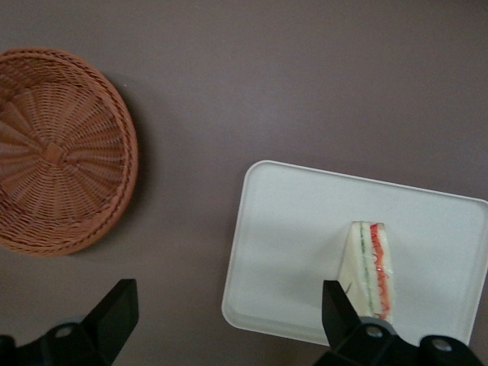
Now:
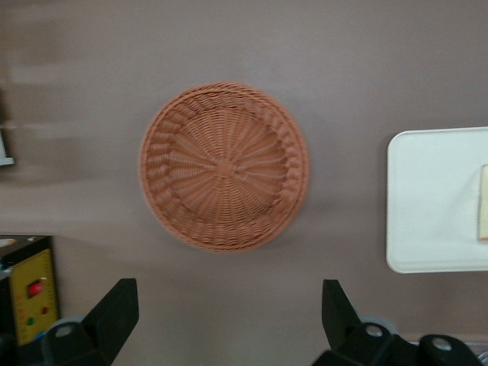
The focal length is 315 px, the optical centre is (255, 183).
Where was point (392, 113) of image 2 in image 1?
[260, 137]
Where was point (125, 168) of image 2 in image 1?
out of view
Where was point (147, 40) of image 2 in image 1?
out of view
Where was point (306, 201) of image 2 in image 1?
[144, 215]
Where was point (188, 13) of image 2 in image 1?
out of view
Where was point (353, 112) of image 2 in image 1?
[217, 124]
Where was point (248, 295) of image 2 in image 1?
[56, 313]
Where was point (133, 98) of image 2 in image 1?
out of view
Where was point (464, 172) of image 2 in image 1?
[330, 225]
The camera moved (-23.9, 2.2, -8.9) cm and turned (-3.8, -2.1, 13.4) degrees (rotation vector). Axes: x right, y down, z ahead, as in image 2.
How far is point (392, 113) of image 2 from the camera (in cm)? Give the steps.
Same point in image 1: (260, 137)
Lens distortion: small
Without the rotation = (260, 137) rotated by (3.8, 2.1, -13.4) degrees = (258, 114)
Shift in x = 258 - 392 = -134 px
Pixels from centre = 258 - 255 = 3 px
Depth = (focal length * move right - pixels from centre * move ahead) / shift = (315 * (-23.9) - 3 * (-8.9)) / (-134) = (-7528.5 - (-26.7)) / (-134) = -7501.8 / (-134) = 56.0 cm
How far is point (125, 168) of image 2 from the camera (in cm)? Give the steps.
Same point in image 1: out of view, so can't triangulate
Depth by eye: about 60.0 cm
